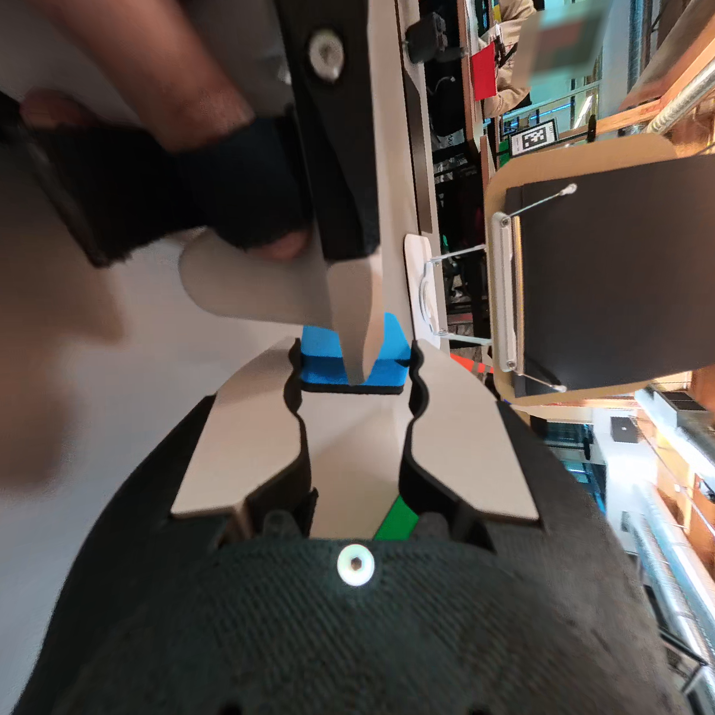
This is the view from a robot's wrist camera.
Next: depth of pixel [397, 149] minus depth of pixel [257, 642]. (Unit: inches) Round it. 16 inches
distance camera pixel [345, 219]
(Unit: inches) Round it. 3 inches
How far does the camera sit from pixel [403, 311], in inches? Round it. 18 inches
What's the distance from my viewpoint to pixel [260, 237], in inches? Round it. 3 inches
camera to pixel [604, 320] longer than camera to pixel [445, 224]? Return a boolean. false
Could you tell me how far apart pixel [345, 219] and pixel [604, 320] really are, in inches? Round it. 19 inches
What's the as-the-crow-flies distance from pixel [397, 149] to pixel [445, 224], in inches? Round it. 79 inches
